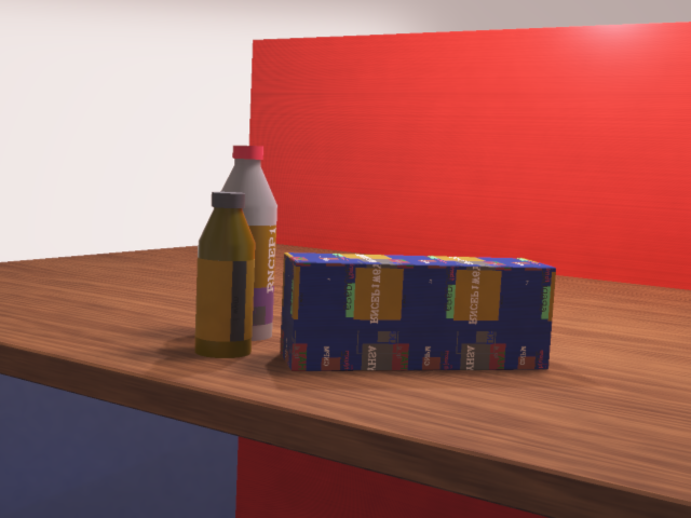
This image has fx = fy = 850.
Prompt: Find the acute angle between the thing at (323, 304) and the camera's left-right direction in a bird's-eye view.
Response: 13 degrees

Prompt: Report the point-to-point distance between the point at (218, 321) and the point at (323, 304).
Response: 10 centimeters

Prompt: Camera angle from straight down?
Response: 84 degrees

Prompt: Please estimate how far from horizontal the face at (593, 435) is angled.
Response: 0 degrees

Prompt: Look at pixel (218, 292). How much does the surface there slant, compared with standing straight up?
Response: 0 degrees

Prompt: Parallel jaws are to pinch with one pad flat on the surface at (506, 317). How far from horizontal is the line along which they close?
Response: 0 degrees

